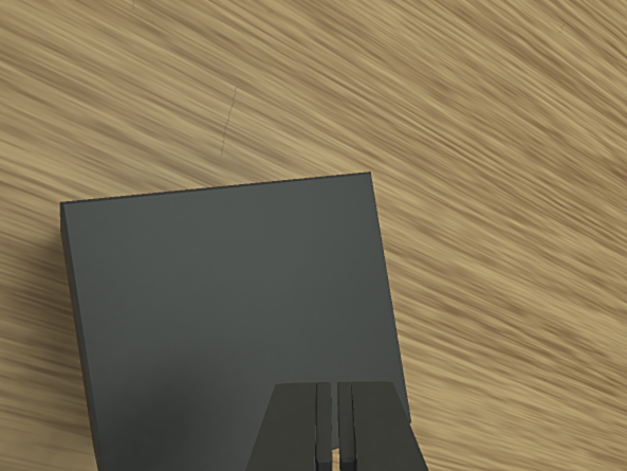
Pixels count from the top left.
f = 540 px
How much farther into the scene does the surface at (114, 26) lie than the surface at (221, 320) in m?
By about 0.064 m.
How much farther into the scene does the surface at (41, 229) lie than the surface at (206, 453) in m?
By about 0.052 m.
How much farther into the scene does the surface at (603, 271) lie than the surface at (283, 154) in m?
By about 0.076 m.
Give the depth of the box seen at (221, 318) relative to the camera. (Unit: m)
Depth: 0.140 m.
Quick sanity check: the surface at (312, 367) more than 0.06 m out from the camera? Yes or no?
Yes
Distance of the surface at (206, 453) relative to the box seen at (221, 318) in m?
It's about 0.034 m.
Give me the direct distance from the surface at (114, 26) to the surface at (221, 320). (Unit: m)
It comes to 0.129 m.
